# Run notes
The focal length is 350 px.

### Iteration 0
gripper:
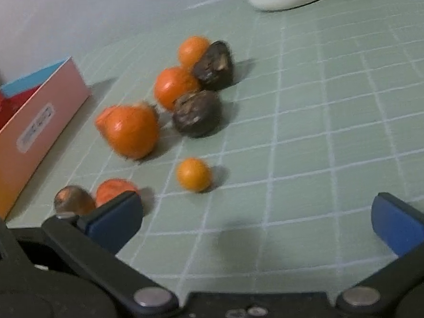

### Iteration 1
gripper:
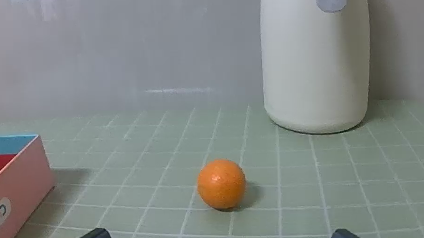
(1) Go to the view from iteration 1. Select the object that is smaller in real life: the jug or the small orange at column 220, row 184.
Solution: small orange
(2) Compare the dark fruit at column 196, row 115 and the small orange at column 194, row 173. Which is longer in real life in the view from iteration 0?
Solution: dark fruit
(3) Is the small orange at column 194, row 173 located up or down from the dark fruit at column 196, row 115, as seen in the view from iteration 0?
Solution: down
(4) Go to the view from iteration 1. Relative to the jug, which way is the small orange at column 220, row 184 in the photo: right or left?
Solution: left
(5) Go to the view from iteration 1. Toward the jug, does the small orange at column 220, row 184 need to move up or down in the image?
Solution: up
